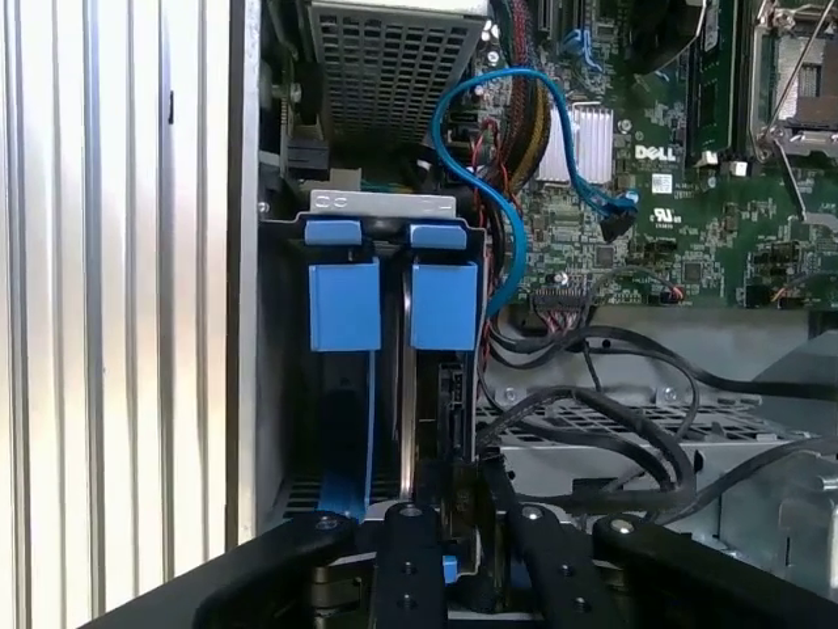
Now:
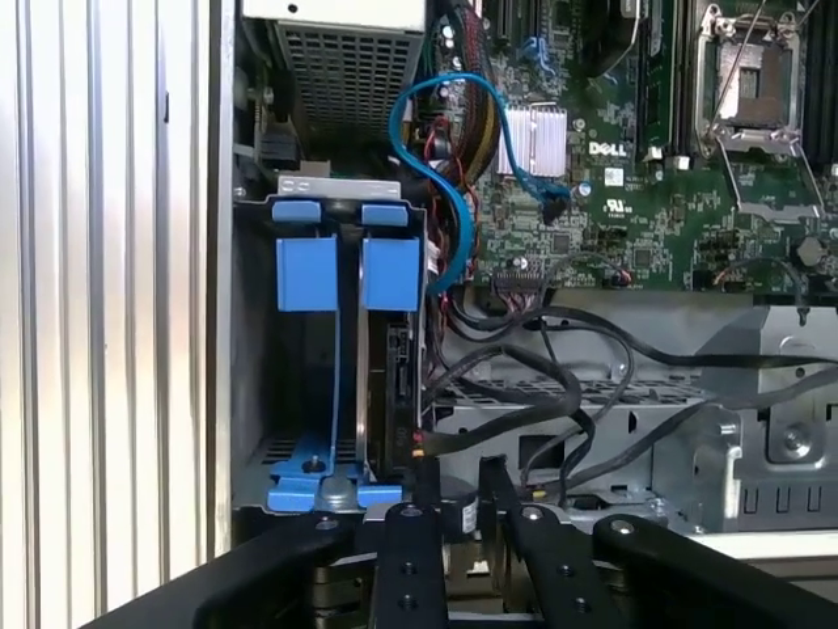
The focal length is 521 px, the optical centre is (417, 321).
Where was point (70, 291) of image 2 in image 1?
[64, 311]
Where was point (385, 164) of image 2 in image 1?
[415, 170]
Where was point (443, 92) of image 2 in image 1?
[477, 90]
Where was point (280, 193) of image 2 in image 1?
[313, 210]
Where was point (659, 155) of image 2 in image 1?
[714, 160]
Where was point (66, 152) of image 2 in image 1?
[59, 157]
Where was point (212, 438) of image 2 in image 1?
[233, 508]
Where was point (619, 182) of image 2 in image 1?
[668, 190]
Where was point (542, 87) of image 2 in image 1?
[585, 85]
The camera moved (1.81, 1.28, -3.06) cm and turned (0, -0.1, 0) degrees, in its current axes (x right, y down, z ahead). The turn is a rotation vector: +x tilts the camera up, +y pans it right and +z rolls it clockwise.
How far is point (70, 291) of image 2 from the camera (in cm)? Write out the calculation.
In image 1: (64, 311)
Lens distortion: small
With the camera's turn undone = (64, 311) rotated by (0, 0.1, 0) degrees = (65, 311)
Shift in y = 311 - 291 = 20 px
Pixels from centre = 311 - 321 = -10 px
Depth = (focal length * move down - pixels from centre * move ahead) / shift = (521 * 1.28 - (-10) * (-3.06)) / 20 = (666.88 - 30.6) / 20 = 636.28 / 20 = 31.8 cm
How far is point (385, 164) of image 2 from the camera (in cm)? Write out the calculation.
In image 1: (415, 170)
Lens distortion: small
With the camera's turn undone = (415, 170) rotated by (0, 0.1, 0) degrees = (416, 170)
Shift in x = 416 - 385 = 31 px
Pixels from centre = 416 - 417 = -1 px
Depth = (focal length * move right - pixels from centre * move ahead) / shift = (521 * 1.81 - (-1) * (-3.06)) / 31 = (943.01 - 3.06) / 31 = 939.95 / 31 = 30.3 cm
